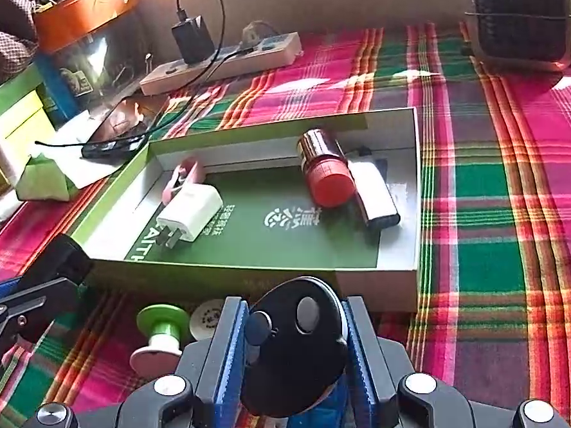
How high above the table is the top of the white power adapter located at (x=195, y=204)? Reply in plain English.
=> It reaches 24 millimetres.
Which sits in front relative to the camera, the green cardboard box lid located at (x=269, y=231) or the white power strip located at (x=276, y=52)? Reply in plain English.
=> That would be the green cardboard box lid.
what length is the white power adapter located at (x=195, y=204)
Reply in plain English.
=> 56 millimetres, roughly.
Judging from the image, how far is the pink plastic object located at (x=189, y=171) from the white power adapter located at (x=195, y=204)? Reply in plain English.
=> Around 67 millimetres, point to point.
